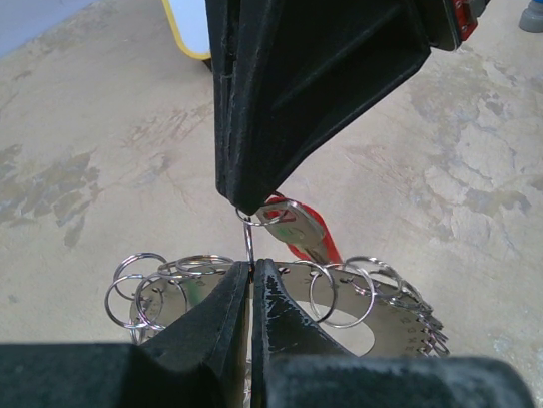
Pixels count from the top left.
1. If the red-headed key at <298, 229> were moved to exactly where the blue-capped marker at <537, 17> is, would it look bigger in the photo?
no
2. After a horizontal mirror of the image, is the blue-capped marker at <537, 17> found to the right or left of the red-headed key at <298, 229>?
left
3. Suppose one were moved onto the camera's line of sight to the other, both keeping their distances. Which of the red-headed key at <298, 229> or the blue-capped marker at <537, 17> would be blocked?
the blue-capped marker
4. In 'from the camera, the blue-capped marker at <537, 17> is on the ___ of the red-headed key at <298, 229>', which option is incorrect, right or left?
left
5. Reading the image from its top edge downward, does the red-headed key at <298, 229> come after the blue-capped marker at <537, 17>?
yes
